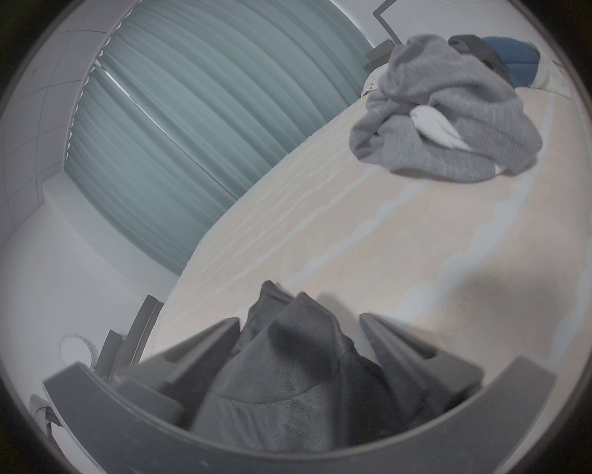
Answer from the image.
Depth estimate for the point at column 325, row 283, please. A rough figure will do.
Roughly 0.13 m.
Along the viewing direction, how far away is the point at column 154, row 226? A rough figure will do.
Roughly 1.44 m.
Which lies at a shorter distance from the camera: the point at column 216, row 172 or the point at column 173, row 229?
The point at column 216, row 172.
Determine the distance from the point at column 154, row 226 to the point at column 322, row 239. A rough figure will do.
Roughly 2.07 m.
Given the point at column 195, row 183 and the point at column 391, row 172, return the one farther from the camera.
The point at column 195, row 183.
